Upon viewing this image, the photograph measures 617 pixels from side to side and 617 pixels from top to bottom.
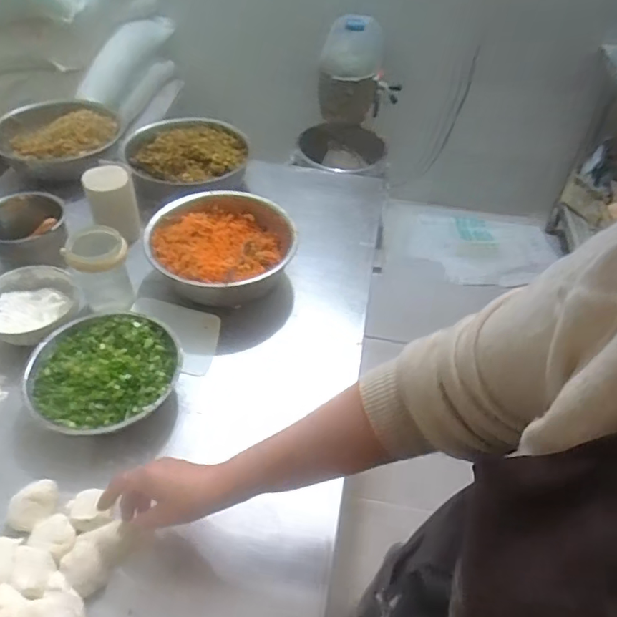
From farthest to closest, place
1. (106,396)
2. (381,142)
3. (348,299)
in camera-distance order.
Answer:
(381,142), (348,299), (106,396)

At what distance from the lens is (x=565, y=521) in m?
0.239

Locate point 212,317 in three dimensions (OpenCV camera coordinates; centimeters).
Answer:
(-15.5, 1.4, 85.2)

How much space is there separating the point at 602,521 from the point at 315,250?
2.606 ft

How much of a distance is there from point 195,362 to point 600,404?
2.070 ft

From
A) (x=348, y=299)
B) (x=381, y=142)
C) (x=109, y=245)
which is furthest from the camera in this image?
(x=381, y=142)

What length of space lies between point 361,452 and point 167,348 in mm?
369

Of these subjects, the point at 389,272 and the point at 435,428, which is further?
the point at 389,272

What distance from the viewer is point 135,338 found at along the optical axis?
76.0 cm

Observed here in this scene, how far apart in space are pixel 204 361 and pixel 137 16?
1.595 metres

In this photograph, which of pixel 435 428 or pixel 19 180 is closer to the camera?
pixel 435 428

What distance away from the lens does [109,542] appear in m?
0.581

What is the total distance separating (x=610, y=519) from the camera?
0.743 feet

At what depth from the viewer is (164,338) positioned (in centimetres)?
76.4

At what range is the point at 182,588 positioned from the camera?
0.587 m

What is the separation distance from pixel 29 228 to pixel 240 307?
37.7 centimetres

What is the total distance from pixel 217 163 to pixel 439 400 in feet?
2.557

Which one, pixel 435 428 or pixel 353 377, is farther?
pixel 353 377

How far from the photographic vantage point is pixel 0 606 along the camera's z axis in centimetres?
52.0

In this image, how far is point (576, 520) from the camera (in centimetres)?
23.6

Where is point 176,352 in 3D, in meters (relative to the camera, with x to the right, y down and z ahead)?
(-0.187, 0.062, 0.747)

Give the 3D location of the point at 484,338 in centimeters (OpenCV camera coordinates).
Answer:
(11.9, 2.1, 35.7)

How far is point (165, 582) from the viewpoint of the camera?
588mm
